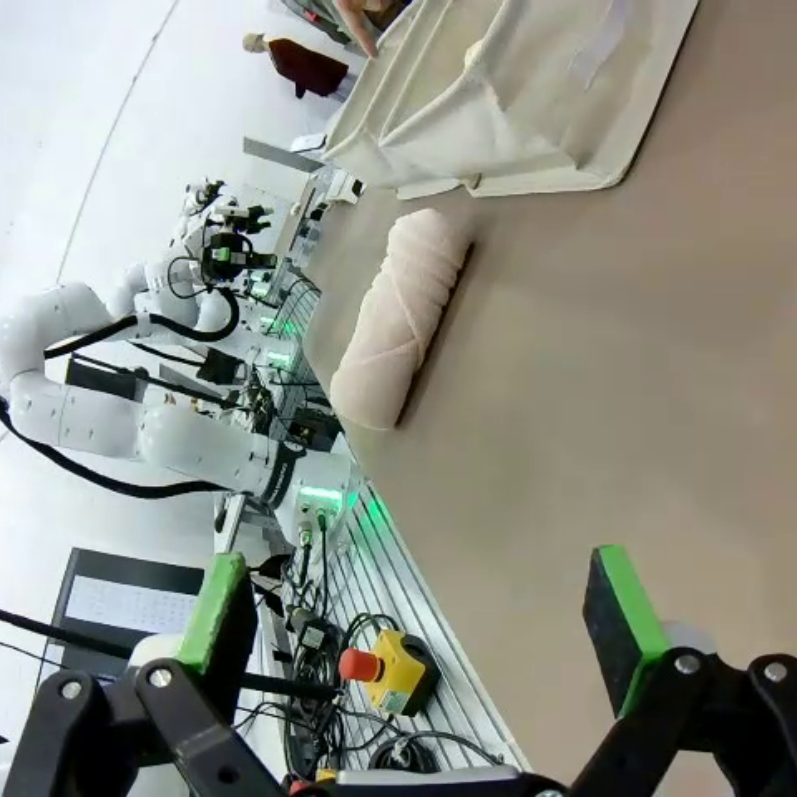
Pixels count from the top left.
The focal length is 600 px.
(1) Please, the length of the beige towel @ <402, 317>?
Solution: 8.5 in
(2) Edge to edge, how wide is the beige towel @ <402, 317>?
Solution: 3.1 in
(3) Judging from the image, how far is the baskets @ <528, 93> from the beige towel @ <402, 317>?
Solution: 10.2 in
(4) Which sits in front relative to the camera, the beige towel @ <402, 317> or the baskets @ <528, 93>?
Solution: the baskets
